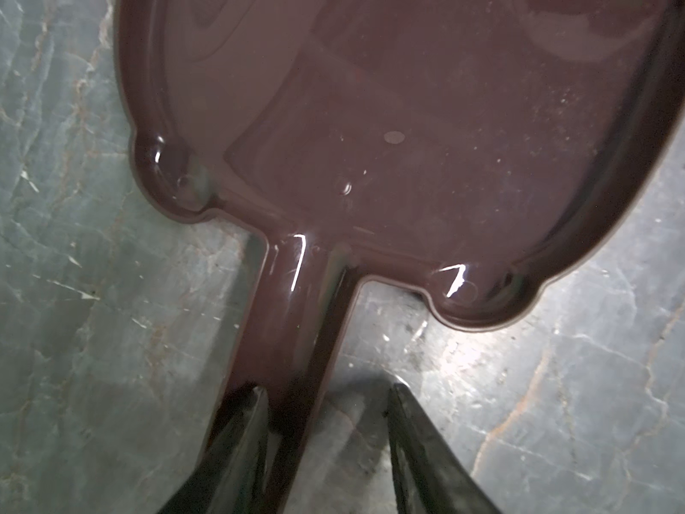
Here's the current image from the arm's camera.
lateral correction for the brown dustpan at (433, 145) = right
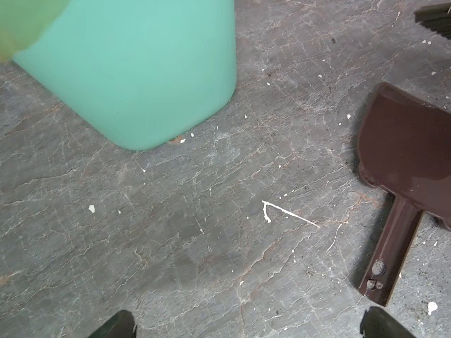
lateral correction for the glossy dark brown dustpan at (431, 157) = right
